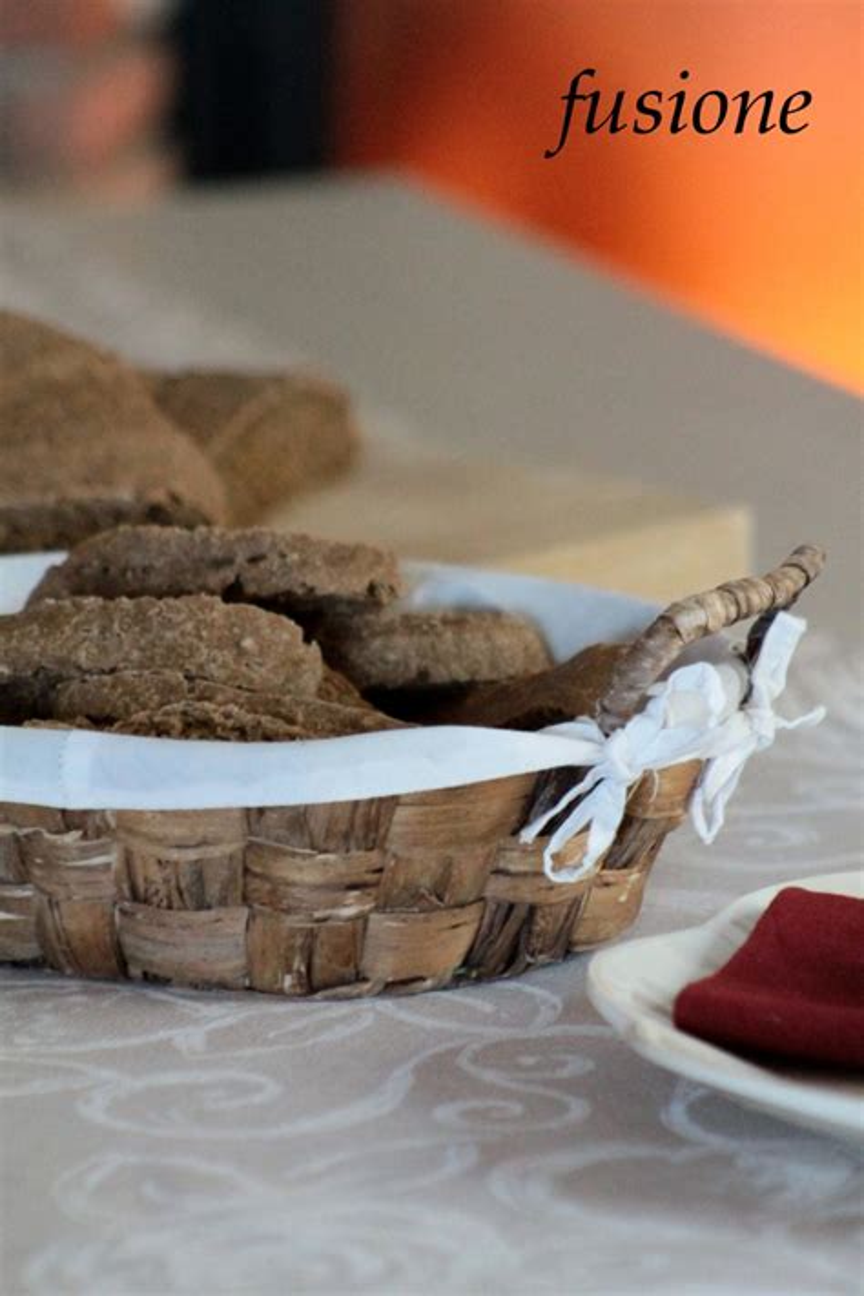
I'd like the distance from the camera to the wooden cutting board. -> 1384 mm
Is point 26,914 less than 2000 mm out from the lens? -> Yes
how far between the dark brown bread slice located at 226,567 and point 81,985 -> 128 mm
is the basket handle located at 704,624 closer than 400 mm to the camera -> No
Work out which of point 8,504 and the dark brown bread slice located at 226,567 is closer to the camera. -> The dark brown bread slice located at 226,567
How far is the white fabric bow located at 673,740 from where the picture was taken? -> 797 mm
How far away from the viewer does point 81,985 sit? -> 839 mm
Where along the depth axis is point 591,1085, counting from the camera? -> 775 mm
